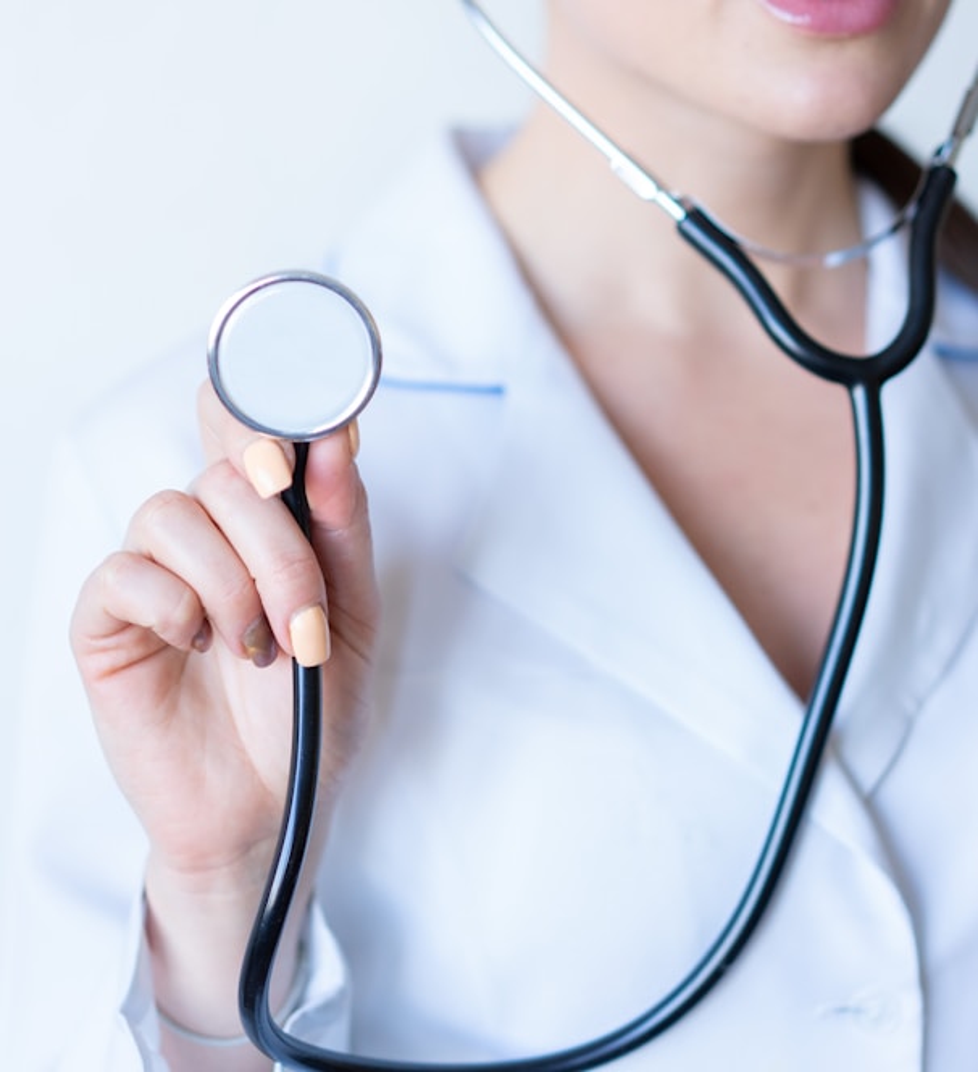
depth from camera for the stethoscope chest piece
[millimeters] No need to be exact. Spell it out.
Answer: Six hundred eighty-one millimetres
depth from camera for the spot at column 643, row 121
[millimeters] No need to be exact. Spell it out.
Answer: Nine hundred thirty millimetres
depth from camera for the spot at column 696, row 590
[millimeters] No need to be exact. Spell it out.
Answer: Eight hundred forty-seven millimetres
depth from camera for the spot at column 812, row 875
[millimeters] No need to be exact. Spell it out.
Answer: Eight hundred thirty-nine millimetres
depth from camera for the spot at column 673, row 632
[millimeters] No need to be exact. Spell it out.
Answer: Eight hundred forty-eight millimetres
